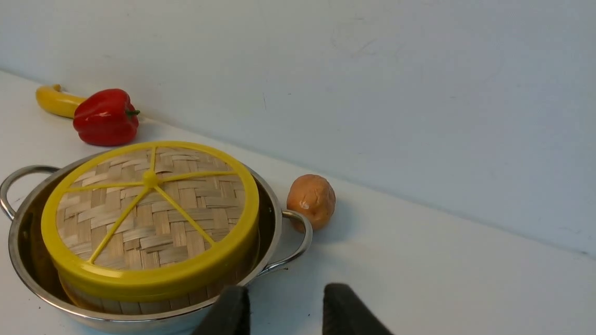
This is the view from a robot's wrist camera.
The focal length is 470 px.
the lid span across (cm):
21.4
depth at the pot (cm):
46.5
